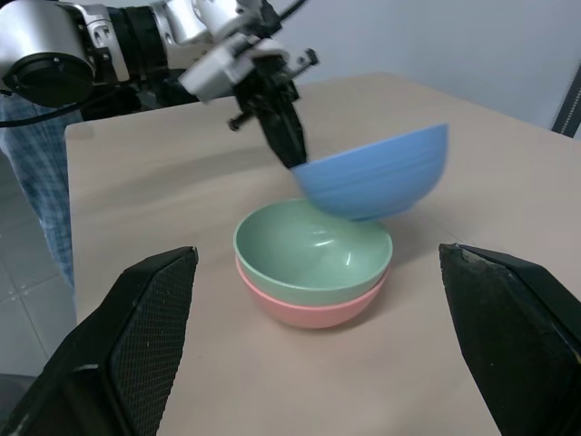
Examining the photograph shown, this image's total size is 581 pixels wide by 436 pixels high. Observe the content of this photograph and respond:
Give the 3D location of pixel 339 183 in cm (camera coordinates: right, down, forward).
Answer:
(4.1, -2.3, 26.0)

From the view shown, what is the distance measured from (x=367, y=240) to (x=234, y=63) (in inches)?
7.51

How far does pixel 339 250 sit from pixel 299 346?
10.2 cm

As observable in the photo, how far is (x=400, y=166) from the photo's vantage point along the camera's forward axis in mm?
248

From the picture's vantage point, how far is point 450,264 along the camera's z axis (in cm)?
9.3

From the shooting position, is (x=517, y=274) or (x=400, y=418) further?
(x=400, y=418)

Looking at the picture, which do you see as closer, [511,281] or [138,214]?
[511,281]

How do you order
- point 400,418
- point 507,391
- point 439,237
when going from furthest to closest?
point 439,237 > point 400,418 > point 507,391

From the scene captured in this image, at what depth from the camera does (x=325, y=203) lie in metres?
0.28

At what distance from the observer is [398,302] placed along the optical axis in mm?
325

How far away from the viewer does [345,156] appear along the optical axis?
24.7cm

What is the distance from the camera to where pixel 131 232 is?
0.41m

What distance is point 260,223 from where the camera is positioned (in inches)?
12.95

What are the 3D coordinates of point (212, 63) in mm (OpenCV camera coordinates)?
(-55, -120, 277)

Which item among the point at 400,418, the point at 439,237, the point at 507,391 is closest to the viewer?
the point at 507,391

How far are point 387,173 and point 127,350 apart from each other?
0.22 metres

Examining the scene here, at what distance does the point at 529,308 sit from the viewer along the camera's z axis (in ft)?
0.21

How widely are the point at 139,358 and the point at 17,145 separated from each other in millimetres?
949

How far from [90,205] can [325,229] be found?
1.025 feet

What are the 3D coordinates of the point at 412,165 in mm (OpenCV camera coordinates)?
(92, -35, 250)

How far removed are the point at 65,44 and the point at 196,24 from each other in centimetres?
10.4

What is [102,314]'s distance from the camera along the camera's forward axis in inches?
2.52

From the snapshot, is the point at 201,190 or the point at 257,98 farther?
the point at 201,190
